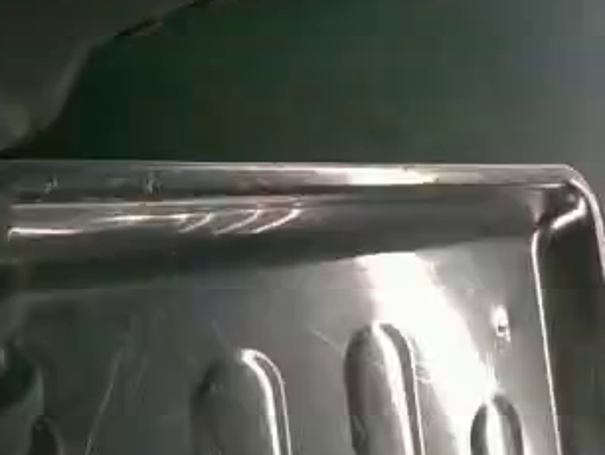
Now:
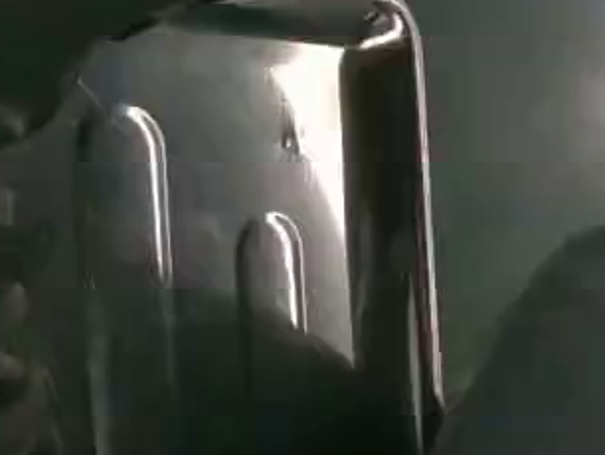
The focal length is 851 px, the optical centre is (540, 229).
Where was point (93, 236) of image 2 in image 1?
out of view
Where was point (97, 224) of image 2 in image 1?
[368, 449]
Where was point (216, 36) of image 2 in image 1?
[439, 245]
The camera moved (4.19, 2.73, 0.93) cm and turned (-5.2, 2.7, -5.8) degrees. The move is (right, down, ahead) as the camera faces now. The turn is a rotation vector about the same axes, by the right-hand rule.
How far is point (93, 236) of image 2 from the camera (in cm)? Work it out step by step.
Same point in image 1: out of view, so can't triangulate
Depth by eye ≈ 17.3 cm
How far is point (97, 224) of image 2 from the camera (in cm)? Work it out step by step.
Same point in image 1: (368, 449)
Lens distortion: small
With the camera's turn undone = (368, 449) rotated by (5.2, -2.7, 5.8) degrees = (312, 350)
Shift in x = 312 - 97 = 215 px
Pixels from centre = 312 - 540 = -228 px
Depth = (focal length × move right - pixels from centre × move ahead) / shift = (851 × 4.19 - (-228) × 0.93) / 215 = (3565.69 - (-212.04)) / 215 = 3777.73 / 215 = 17.6 cm
